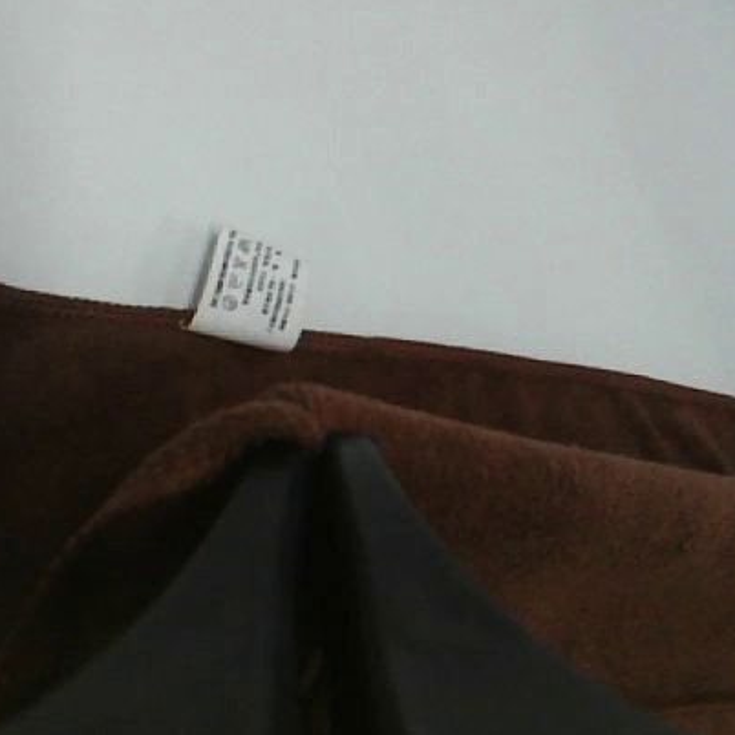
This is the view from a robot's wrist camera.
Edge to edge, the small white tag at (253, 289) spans 2.5 cm.
